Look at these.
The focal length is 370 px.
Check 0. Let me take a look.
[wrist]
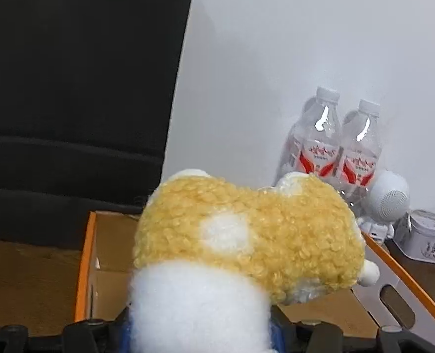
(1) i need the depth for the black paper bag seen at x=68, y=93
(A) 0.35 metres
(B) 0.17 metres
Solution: (A) 0.35 metres
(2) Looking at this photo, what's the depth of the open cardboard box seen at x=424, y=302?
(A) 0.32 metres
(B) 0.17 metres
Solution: (A) 0.32 metres
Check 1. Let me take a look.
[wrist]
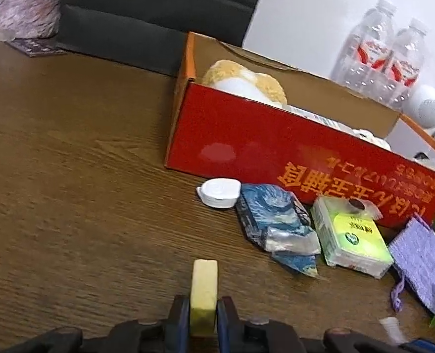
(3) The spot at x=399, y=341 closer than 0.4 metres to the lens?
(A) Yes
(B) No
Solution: (A) Yes
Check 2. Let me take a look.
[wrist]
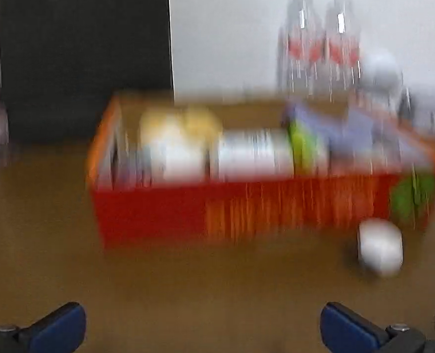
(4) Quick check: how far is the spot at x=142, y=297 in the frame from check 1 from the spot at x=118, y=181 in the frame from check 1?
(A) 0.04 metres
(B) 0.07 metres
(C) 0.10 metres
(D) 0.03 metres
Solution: (C) 0.10 metres
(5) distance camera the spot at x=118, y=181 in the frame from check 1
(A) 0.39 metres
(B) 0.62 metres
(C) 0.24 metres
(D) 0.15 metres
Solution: (C) 0.24 metres
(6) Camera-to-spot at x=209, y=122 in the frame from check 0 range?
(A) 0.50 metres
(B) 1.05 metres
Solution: (A) 0.50 metres
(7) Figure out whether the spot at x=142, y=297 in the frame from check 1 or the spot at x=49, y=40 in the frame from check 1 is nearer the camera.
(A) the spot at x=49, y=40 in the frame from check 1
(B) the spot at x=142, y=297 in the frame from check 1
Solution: (B) the spot at x=142, y=297 in the frame from check 1
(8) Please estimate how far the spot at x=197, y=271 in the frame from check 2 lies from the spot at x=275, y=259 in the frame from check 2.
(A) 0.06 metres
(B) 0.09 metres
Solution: (A) 0.06 metres
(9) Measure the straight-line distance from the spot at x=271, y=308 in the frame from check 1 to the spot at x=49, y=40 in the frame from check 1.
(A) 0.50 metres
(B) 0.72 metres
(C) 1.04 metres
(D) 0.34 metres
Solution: (A) 0.50 metres
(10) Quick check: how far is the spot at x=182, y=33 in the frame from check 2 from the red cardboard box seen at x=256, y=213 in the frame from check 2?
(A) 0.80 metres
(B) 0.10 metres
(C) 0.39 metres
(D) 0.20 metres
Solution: (C) 0.39 metres
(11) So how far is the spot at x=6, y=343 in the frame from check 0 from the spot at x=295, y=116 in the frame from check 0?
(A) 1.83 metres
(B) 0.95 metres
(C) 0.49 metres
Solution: (C) 0.49 metres
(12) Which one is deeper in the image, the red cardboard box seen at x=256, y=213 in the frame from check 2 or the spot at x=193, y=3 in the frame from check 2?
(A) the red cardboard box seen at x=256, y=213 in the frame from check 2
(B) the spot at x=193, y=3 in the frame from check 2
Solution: (B) the spot at x=193, y=3 in the frame from check 2
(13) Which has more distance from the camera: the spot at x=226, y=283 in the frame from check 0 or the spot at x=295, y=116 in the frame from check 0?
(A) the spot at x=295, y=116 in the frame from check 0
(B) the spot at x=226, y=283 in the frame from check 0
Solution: (A) the spot at x=295, y=116 in the frame from check 0
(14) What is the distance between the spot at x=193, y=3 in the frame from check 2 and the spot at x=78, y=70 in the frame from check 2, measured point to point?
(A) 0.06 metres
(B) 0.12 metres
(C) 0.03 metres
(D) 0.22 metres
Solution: (D) 0.22 metres
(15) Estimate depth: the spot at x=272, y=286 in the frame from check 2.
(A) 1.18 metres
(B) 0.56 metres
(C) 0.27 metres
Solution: (C) 0.27 metres
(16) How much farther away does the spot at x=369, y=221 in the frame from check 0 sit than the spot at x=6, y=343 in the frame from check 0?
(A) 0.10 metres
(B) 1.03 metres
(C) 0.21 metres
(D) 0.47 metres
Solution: (D) 0.47 metres
